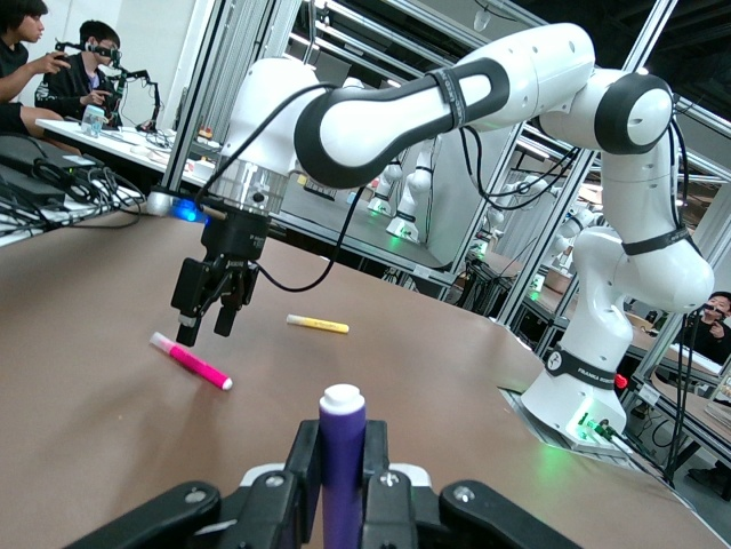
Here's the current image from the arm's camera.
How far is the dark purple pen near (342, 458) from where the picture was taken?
roughly 0.146 meters
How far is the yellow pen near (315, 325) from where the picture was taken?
roughly 0.915 meters
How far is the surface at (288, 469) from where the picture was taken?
roughly 0.127 meters
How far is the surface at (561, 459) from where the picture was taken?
roughly 0.777 meters
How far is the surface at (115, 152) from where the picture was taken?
roughly 2.127 meters
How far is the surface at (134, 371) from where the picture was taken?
roughly 0.553 meters
